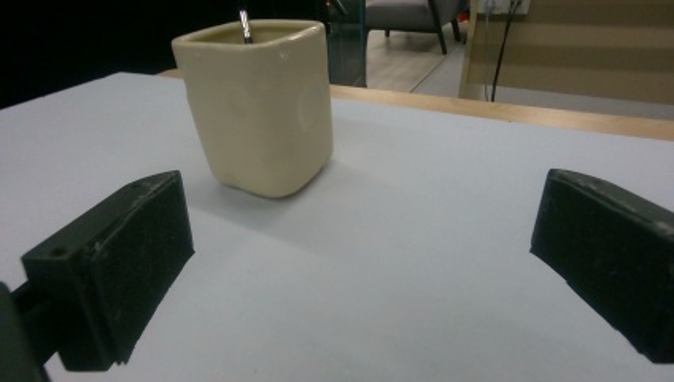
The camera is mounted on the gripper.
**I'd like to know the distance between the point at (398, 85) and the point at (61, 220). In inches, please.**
Roughly 96.6 inches.

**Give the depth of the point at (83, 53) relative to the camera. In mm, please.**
Roughly 1088 millimeters.

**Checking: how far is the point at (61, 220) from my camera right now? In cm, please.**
Roughly 25.5 centimeters.

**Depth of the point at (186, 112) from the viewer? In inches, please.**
Roughly 16.6 inches.

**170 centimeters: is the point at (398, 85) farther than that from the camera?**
Yes.

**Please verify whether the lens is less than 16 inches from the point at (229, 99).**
Yes.

